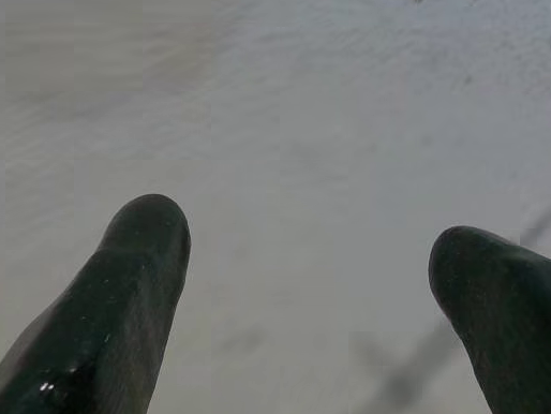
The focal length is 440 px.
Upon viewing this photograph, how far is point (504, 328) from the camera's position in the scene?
74 mm

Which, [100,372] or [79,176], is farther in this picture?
[79,176]

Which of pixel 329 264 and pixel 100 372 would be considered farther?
pixel 329 264

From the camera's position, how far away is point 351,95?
18.0 cm

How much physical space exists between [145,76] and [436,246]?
0.375 ft

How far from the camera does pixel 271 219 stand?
8.20 inches

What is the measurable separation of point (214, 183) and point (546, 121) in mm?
170

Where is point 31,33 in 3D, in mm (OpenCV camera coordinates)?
(-77, -55, 136)

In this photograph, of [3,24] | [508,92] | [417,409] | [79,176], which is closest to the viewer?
[3,24]

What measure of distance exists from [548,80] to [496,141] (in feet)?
0.114

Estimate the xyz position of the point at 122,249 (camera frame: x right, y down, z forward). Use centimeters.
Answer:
(-2.7, 0.8, 7.6)

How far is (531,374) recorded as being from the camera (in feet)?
0.221

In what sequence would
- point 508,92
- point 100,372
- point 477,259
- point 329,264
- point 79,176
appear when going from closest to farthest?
point 100,372 < point 477,259 < point 79,176 < point 508,92 < point 329,264

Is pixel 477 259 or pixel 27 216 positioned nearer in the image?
pixel 477 259

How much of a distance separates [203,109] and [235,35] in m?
0.030

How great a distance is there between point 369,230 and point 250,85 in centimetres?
10.5

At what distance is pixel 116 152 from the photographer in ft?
0.552

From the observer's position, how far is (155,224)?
3.46 inches

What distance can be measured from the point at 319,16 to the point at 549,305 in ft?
0.421

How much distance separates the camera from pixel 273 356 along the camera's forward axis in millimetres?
274

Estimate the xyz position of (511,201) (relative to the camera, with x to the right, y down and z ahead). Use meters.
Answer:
(0.136, -0.003, 0.243)

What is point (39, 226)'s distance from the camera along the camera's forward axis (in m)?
0.178

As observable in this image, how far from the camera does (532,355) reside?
0.219 ft
